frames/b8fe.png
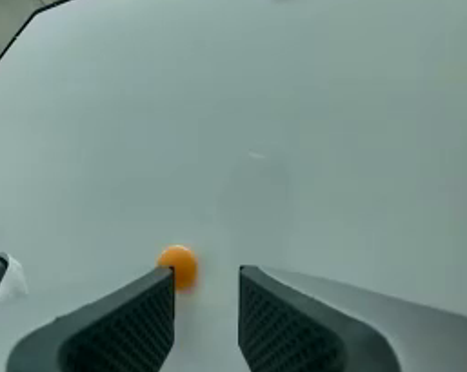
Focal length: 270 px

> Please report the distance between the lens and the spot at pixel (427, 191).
approximately 16.5 centimetres
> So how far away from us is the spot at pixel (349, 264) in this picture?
approximately 16.5 centimetres
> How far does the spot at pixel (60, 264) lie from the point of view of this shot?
approximately 21.4 centimetres
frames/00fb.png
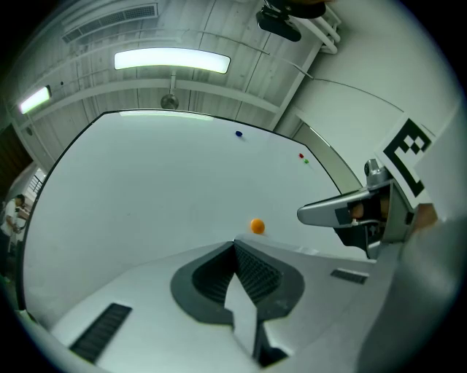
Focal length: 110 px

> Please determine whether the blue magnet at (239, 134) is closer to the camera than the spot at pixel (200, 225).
nope
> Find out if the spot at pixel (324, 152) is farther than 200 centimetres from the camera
nope
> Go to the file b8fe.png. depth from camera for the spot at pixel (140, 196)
approximately 22.0 centimetres
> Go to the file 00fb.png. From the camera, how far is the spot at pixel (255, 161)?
approximately 32.9 centimetres
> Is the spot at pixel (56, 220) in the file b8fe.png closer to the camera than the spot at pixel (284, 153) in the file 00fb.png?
yep
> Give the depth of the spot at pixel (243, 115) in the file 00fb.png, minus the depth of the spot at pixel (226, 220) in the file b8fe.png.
127.8 centimetres
